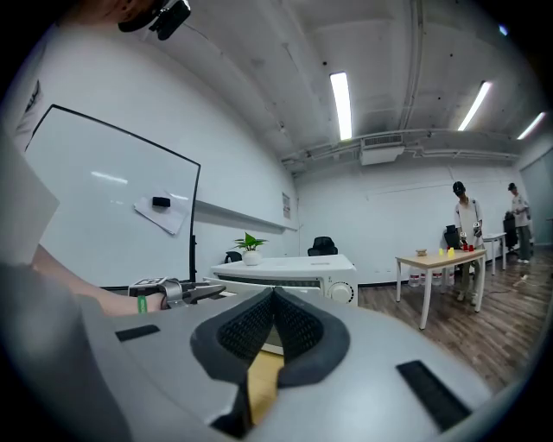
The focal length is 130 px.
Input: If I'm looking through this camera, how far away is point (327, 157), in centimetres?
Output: The camera is 311.6 cm from point (327, 157).
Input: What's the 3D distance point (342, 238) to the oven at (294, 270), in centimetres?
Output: I'd say 292.4 cm.
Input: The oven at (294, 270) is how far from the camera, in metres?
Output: Estimated at 0.293 m.
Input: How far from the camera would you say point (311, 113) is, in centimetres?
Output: That's 185.9 cm.
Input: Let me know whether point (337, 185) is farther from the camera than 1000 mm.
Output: Yes
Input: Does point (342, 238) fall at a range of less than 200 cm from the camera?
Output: No
